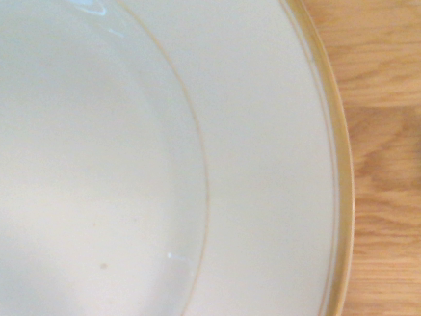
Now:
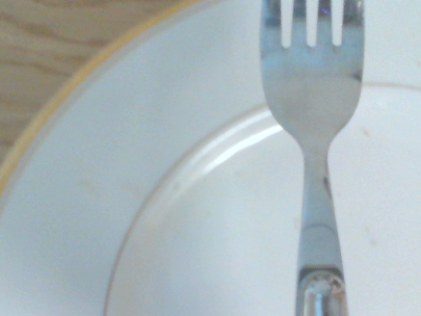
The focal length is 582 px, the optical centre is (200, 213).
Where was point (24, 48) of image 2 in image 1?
out of view
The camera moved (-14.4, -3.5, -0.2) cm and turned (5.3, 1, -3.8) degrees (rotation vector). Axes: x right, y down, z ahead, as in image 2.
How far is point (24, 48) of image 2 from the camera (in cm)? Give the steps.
Match in image 1: out of view, so can't triangulate
Depth by eye ≈ 22.0 cm
